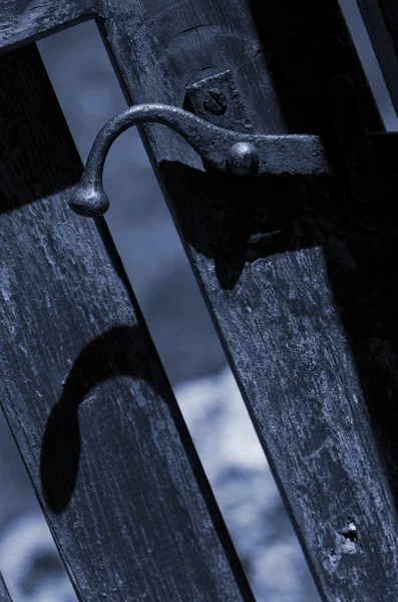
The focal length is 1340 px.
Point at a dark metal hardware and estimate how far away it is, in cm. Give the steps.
Pixel: (207, 146)
Edge pixels: (88, 157), (321, 146)
Span in pixels = √((321 - 88)² + (157 - 146)²) = 233 px
True span ≈ 12.0 cm
Distance = focal length · true span / span in pixels = 1340 · 12.0 / 233 = 69.0 cm
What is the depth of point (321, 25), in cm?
71.1
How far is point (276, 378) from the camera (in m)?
0.73
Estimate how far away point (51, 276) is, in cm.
75.0
